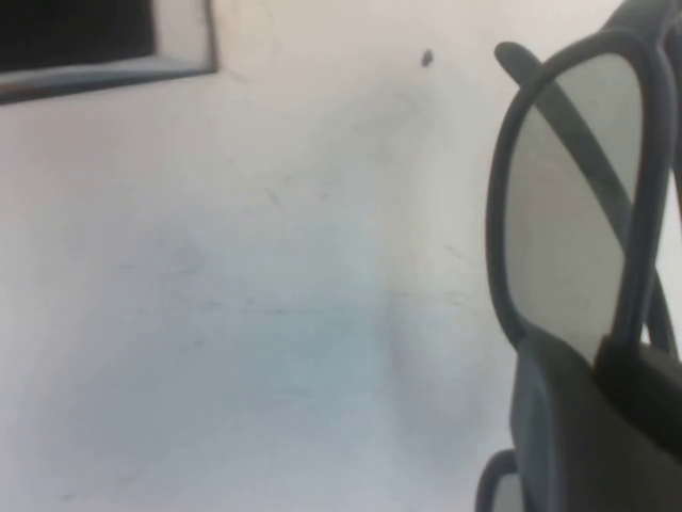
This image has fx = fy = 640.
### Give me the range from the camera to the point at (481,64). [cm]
17.0 centimetres.

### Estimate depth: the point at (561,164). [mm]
163 millimetres.

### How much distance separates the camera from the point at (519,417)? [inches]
4.9 inches.

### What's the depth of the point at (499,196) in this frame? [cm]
17.2 centimetres.

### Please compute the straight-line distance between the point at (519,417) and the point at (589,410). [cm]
3.7 centimetres.

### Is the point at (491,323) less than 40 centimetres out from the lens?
Yes.

